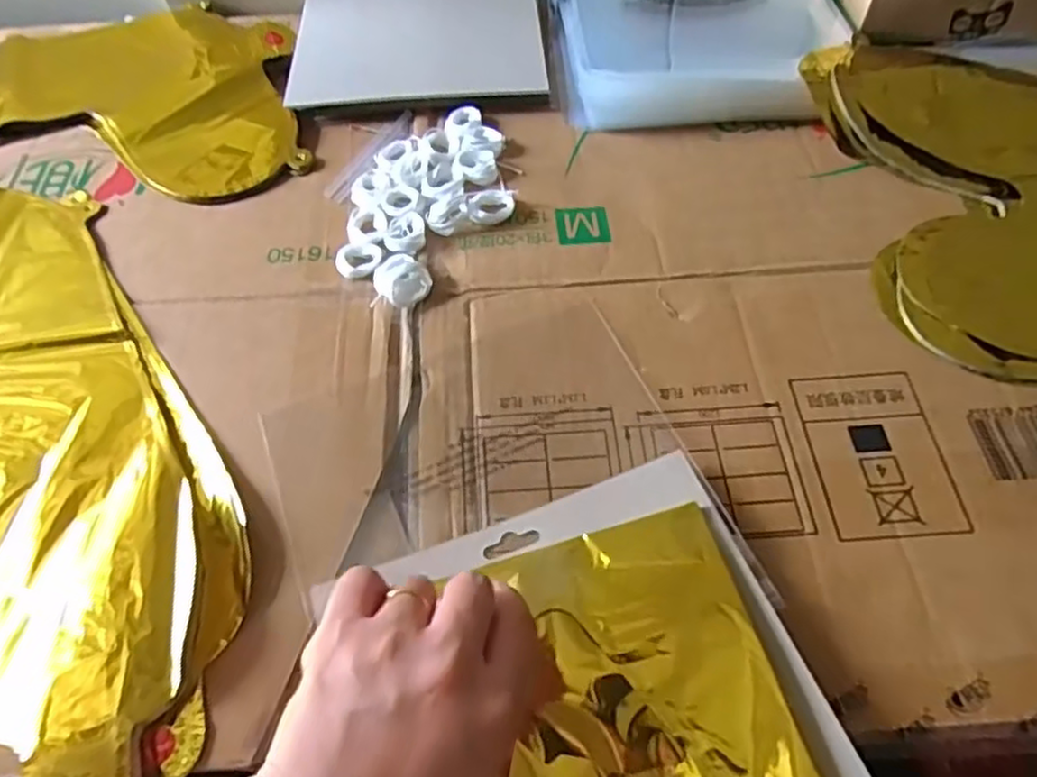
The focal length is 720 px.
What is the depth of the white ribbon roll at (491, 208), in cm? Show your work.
Edges: (466, 208), (515, 208)
Actual size ≈ 3.2 cm
Apparent size = 515 - 466 = 49 px
Distance = focal length * actual size / apparent size = 720 * 3.2 / 49 = 47.0 cm
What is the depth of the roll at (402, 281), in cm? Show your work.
Edges: (372, 280), (432, 280)
Actual size ≈ 3.6 cm
Apparent size = 432 - 372 = 60 px
Distance = focal length * actual size / apparent size = 720 * 3.6 / 60 = 43.2 cm
